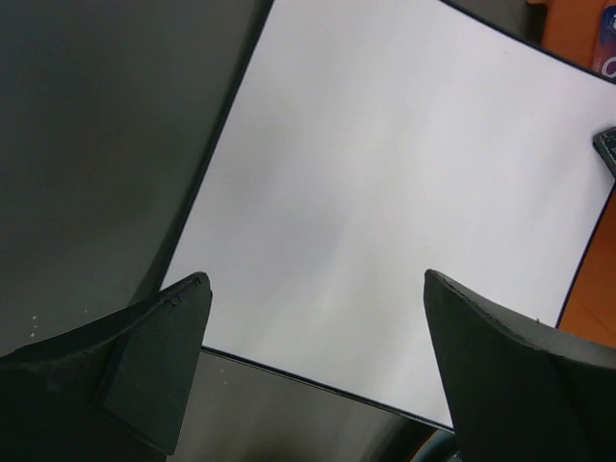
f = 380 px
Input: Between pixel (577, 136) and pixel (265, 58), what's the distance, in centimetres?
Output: approx. 17.6cm
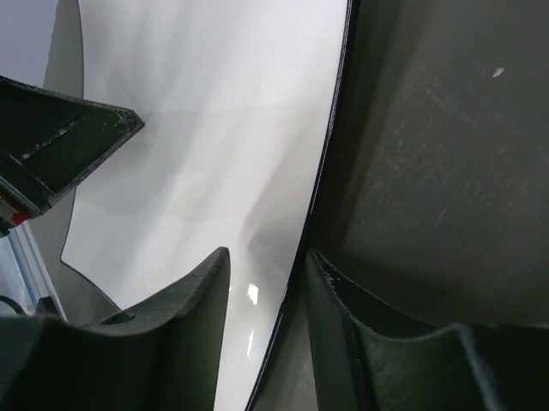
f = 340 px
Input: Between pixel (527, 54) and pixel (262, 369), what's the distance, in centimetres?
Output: approx. 16.4cm
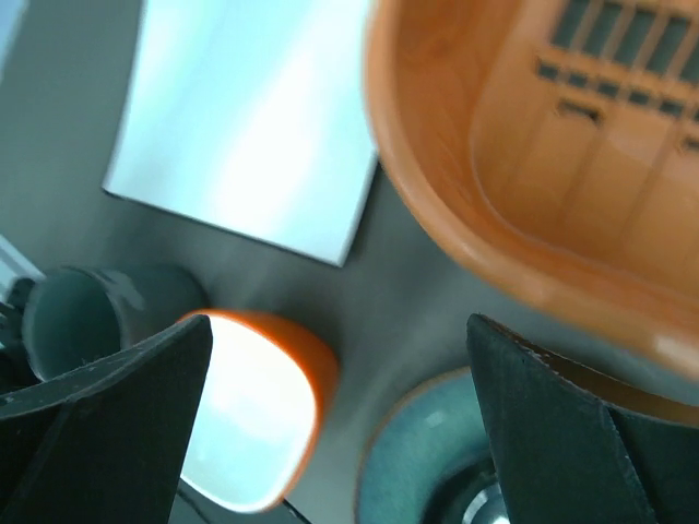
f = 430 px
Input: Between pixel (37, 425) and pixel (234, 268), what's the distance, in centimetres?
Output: approx. 27.0cm
